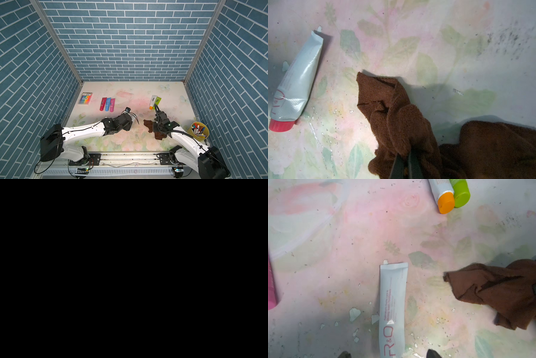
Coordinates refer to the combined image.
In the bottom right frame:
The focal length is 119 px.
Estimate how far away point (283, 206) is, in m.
0.249
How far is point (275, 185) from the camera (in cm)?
26.4
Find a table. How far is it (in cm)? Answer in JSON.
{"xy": [314, 274], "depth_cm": 21.1}
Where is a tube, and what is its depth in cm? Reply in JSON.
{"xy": [392, 303], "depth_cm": 19.5}
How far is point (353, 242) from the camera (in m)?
0.226
